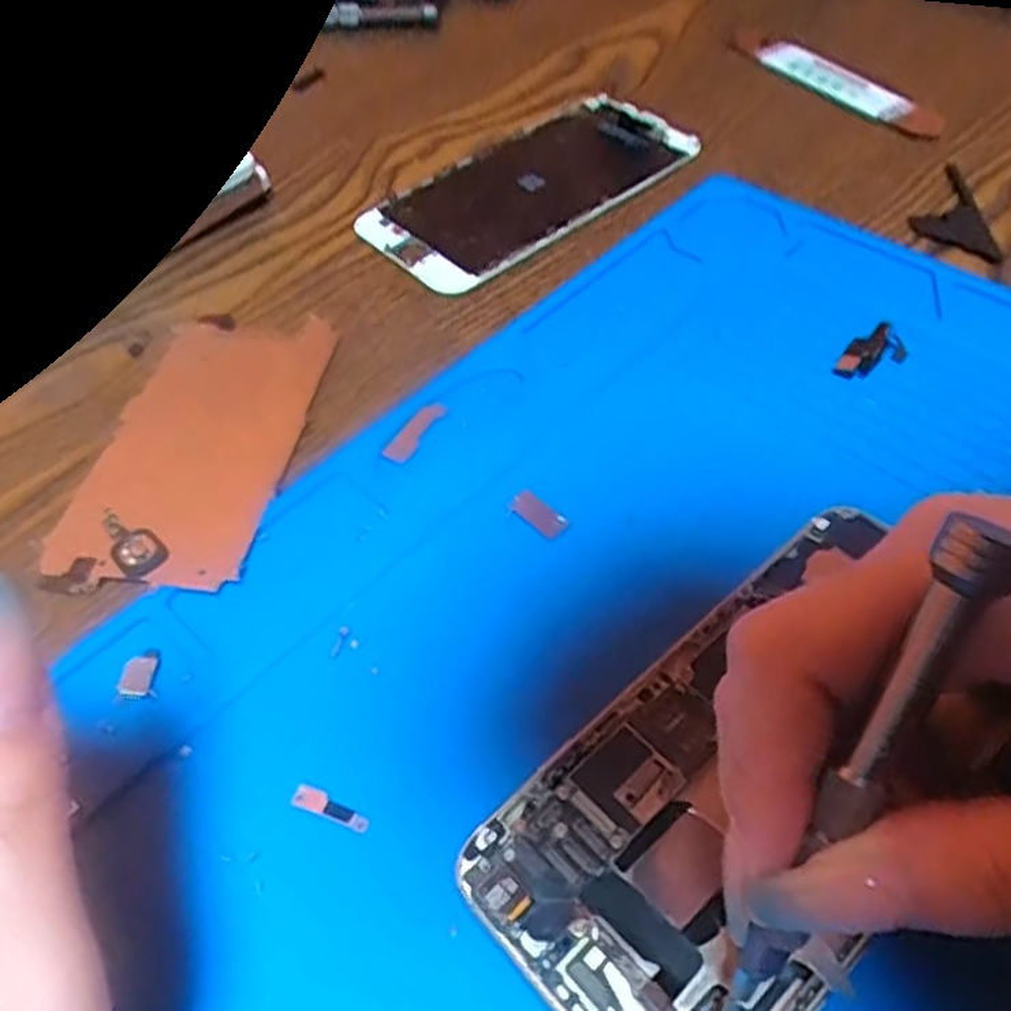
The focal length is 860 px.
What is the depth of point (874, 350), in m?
0.261
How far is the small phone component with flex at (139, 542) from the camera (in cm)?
23.4
